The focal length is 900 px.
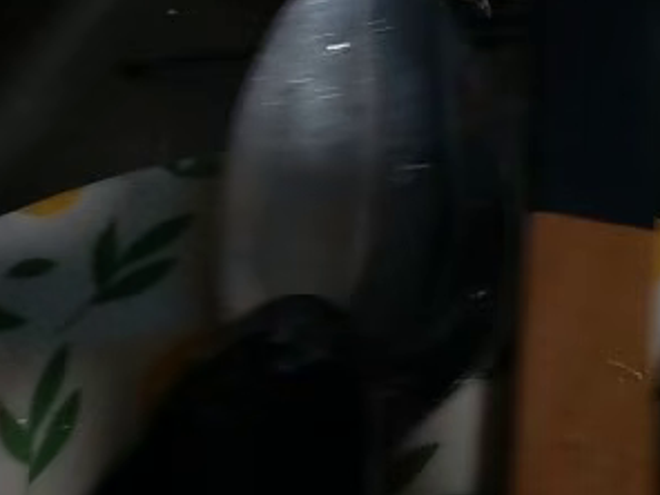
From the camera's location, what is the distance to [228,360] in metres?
0.094

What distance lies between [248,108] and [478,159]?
1.25 inches

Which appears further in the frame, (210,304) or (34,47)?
(34,47)

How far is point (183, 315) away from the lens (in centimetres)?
13.3

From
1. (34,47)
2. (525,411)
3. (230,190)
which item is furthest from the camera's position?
(34,47)

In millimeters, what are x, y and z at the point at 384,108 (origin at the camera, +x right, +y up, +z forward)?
(7, 18, 114)

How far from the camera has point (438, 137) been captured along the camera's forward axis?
0.114m

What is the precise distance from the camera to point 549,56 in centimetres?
11.6

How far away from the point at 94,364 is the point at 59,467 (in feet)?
0.050

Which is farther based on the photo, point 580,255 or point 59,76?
point 59,76

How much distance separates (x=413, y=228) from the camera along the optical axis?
10.9cm

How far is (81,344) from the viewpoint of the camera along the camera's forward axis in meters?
0.137

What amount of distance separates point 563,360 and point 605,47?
1.68 inches

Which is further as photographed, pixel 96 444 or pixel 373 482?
pixel 96 444

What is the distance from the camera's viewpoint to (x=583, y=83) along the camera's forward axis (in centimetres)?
11.5

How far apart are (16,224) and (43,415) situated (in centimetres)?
3.2

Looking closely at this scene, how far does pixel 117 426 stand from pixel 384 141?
56mm

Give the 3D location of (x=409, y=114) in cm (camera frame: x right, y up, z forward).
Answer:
(1.0, 1.7, 11.4)

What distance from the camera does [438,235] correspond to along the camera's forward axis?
0.360 feet

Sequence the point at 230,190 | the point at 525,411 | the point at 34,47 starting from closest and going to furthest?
the point at 525,411 → the point at 230,190 → the point at 34,47

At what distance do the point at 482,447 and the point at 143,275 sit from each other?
60mm

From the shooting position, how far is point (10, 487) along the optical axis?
0.420 ft

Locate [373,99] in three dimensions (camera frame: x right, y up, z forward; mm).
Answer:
(6, 19, 115)
